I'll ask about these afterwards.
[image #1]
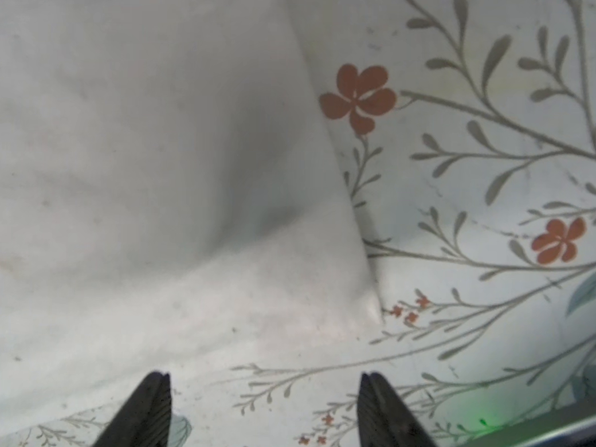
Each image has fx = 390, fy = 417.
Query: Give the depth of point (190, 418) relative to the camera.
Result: Roughly 6.0 inches.
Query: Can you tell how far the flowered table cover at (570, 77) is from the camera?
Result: Roughly 4.2 inches.
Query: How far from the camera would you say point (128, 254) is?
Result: Roughly 4.8 inches.
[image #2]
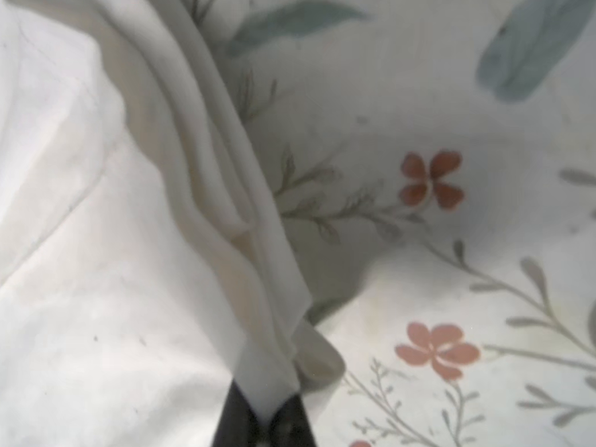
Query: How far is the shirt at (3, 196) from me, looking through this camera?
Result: Roughly 4.5 inches.
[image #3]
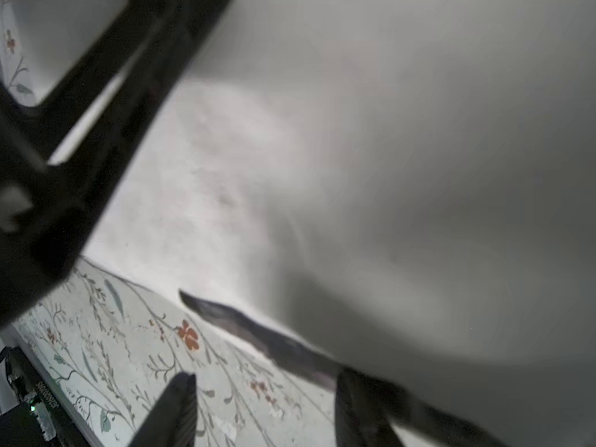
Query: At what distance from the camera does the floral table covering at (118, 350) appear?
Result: Roughly 9.9 inches.
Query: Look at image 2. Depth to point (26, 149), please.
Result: Roughly 4.1 inches.
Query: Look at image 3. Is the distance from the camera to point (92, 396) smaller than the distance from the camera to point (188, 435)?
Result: No.
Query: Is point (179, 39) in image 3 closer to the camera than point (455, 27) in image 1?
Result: Yes.
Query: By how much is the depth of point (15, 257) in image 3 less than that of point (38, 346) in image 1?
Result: 2.6 inches.
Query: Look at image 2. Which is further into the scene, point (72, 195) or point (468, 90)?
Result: Point (72, 195).
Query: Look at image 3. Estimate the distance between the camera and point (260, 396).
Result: Roughly 6.6 inches.
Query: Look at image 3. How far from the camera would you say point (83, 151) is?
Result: Roughly 3.2 inches.
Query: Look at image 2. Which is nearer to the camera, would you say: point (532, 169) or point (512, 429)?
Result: Point (532, 169).
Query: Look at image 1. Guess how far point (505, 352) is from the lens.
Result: Roughly 5.8 inches.
